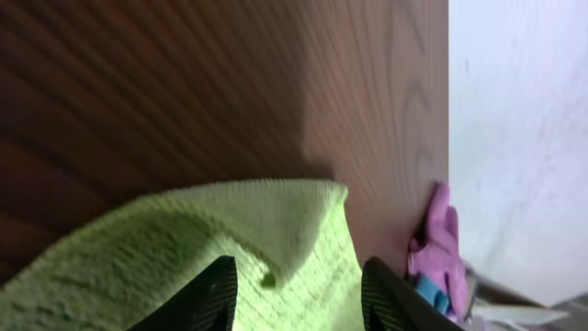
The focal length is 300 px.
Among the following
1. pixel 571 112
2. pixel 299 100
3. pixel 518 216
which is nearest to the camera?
pixel 299 100

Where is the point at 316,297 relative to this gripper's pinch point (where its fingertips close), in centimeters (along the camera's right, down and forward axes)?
(1.4, 5.1, 9.7)

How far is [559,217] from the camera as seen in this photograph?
1.889ft

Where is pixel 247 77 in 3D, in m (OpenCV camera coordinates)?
(-0.018, -0.032, 0.108)

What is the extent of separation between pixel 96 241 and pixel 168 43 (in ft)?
0.186

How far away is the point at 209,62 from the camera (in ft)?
0.306

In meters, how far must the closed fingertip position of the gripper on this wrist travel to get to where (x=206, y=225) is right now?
0.034

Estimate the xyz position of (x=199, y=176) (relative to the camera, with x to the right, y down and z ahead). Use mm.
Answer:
(-33, 4, 103)

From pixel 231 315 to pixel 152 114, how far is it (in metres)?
0.068

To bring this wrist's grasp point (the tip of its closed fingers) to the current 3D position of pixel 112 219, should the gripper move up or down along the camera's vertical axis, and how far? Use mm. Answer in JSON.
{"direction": "up", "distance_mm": 19}

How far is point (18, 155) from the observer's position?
0.206ft

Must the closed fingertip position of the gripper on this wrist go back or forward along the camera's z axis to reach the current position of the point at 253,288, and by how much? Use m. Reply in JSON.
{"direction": "forward", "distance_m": 0.042}

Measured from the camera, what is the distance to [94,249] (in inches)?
3.12

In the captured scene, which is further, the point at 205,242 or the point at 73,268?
the point at 205,242

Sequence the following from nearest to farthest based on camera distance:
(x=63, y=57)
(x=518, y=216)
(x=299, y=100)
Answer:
1. (x=63, y=57)
2. (x=299, y=100)
3. (x=518, y=216)

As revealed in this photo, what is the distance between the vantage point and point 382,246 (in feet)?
1.060

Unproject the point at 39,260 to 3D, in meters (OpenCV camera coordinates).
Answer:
(-0.061, 0.023, 0.070)

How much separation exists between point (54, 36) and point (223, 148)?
5.6 cm

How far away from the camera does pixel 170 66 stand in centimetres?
8.4

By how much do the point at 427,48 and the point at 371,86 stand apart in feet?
0.366

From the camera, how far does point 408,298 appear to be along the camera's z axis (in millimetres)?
66

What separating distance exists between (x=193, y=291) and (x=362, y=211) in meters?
0.187

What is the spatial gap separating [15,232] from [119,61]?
46mm

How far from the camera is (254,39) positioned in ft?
0.344

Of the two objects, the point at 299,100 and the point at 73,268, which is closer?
the point at 73,268

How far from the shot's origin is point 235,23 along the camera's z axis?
9.7 cm

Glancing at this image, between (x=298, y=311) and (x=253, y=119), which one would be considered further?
(x=298, y=311)
